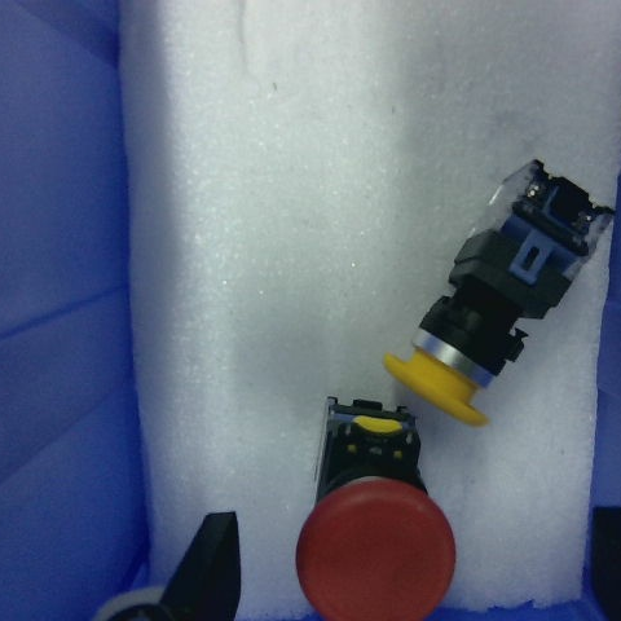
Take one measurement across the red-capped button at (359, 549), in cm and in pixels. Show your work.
Physical size ≈ 3.7 cm
Edges: (298, 549), (454, 549)
Size in the image = 454 - 298 = 156 px
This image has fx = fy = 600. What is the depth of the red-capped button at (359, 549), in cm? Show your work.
Depth = focal length · physical size / size in the image = 600 · 3.7 / 156 = 14.2 cm
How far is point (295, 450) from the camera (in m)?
0.21
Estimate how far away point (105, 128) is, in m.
0.18
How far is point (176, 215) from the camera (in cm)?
20.0
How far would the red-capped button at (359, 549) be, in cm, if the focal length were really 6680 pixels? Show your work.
Depth = focal length · physical size / size in the image = 6680 · 3.7 / 156 = 158.4 cm
